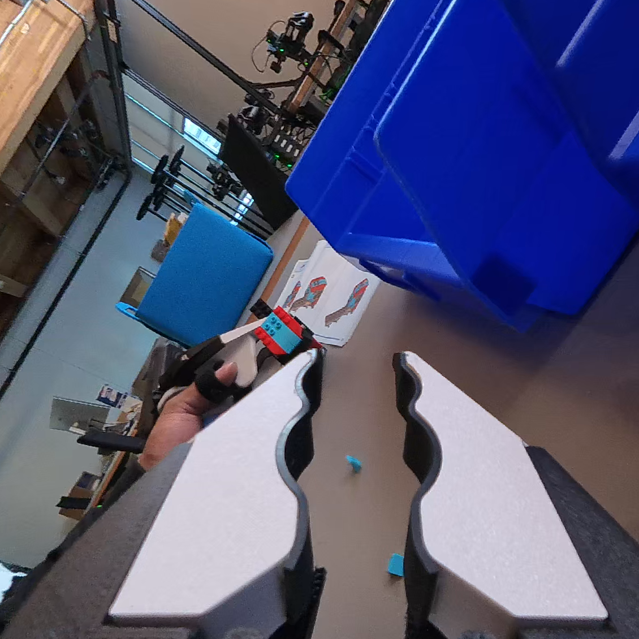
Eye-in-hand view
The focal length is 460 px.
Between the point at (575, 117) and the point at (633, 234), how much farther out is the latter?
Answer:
42 millimeters.
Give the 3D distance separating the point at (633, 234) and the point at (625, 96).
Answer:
63 millimeters.
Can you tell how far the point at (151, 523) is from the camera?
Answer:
75 millimeters.
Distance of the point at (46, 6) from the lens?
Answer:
4837 millimeters.
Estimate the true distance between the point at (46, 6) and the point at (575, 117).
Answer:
5907 millimeters.
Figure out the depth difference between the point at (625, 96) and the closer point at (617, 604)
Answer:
67 millimeters.
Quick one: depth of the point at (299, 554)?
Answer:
67 millimeters.
